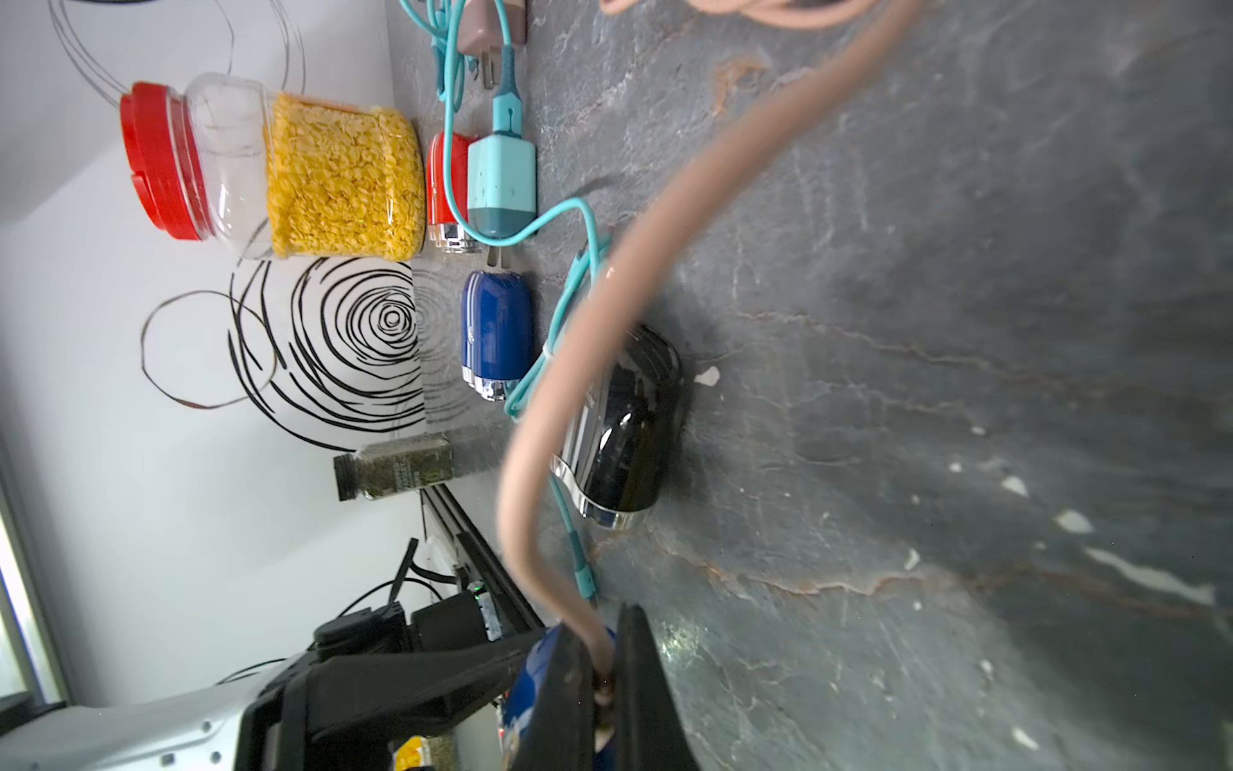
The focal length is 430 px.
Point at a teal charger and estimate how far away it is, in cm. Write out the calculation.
Pixel: (503, 153)
Edge pixels: (474, 142), (530, 142)
Apparent span = 530 - 474 = 56 px
Actual span ~ 2.9 cm
Depth = focal length * actual span / apparent span = 430 * 2.9 / 56 = 22.3 cm
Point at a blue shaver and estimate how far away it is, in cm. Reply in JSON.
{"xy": [498, 346], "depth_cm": 24.1}
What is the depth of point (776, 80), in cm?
11.5
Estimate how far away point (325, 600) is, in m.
0.59
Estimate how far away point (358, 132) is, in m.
0.38
